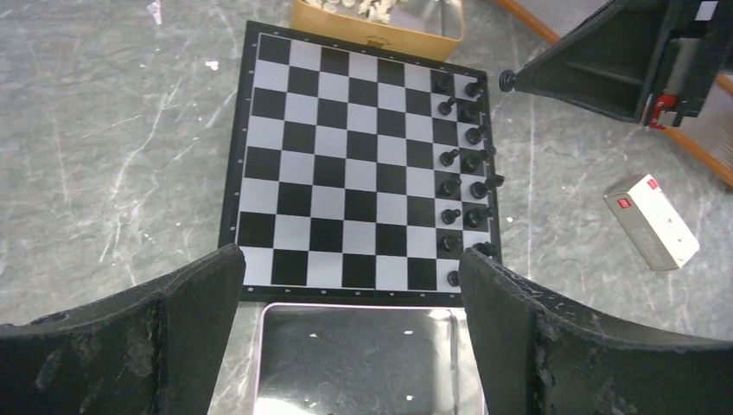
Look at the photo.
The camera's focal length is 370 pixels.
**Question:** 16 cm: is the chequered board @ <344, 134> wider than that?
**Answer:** yes

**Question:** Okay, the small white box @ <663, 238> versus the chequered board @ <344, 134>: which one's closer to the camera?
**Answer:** The chequered board is closest.

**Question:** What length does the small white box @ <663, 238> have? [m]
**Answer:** That's around 0.120 m.

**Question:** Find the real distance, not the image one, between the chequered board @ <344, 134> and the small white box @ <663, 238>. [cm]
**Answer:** 40.5 cm

